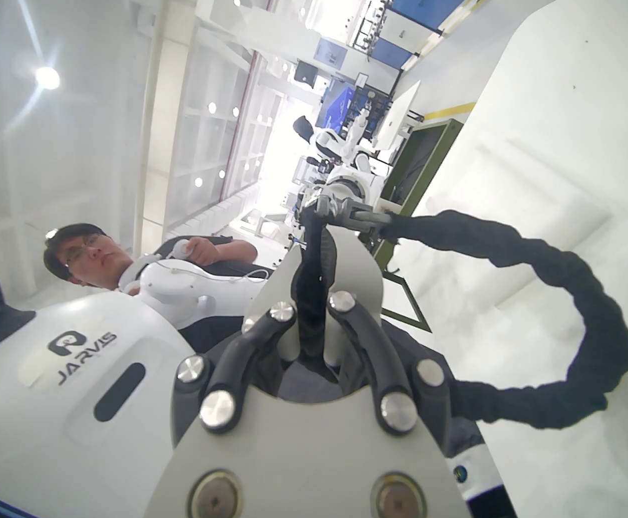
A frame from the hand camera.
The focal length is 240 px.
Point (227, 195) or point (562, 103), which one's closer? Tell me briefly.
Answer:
Going with point (562, 103).
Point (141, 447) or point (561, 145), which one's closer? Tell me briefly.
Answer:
Going with point (141, 447).
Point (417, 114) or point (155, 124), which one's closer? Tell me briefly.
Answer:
Going with point (417, 114).
